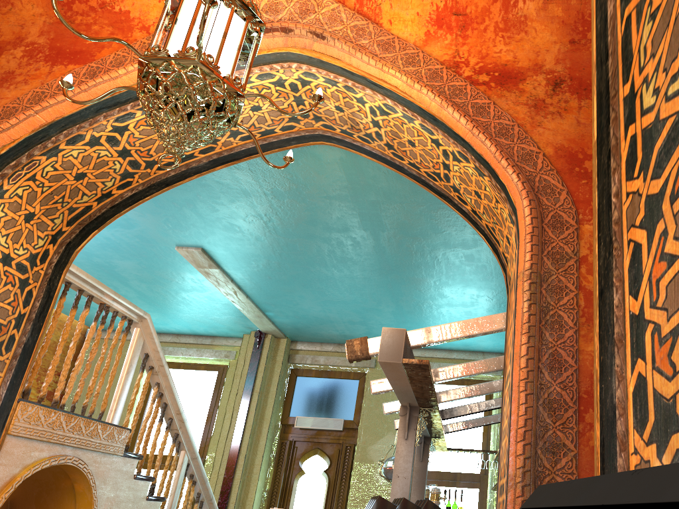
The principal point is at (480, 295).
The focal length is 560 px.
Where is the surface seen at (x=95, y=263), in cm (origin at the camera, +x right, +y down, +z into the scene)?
(-545, -45, 808)

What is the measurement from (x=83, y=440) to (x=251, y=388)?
17.9 ft

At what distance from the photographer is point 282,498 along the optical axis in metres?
10.4

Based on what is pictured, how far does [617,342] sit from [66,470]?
5.69 meters

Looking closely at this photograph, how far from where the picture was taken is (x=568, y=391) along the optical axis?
3.10m

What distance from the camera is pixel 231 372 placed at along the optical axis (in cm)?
1102

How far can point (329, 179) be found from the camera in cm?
572

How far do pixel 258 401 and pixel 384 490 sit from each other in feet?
9.30

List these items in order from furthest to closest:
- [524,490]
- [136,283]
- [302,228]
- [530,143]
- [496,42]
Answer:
1. [136,283]
2. [302,228]
3. [496,42]
4. [530,143]
5. [524,490]

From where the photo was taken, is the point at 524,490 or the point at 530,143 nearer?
the point at 524,490

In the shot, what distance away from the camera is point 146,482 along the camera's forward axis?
5959 millimetres

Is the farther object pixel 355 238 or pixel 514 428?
pixel 355 238

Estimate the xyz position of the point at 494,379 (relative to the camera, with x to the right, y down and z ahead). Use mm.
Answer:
(411, 1673, 11180)

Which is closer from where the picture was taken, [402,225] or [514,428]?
[514,428]

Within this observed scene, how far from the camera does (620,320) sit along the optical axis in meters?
0.89

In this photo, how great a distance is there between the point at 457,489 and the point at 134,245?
6.67 m

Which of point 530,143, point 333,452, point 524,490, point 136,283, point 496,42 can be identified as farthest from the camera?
point 333,452

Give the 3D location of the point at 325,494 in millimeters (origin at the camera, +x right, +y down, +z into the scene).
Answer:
(-2702, 3678, 10428)

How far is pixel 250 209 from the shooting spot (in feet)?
21.0

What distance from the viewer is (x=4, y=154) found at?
12.3 feet

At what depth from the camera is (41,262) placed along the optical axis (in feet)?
14.1

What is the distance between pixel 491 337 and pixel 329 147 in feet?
18.8

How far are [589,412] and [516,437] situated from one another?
1.42ft
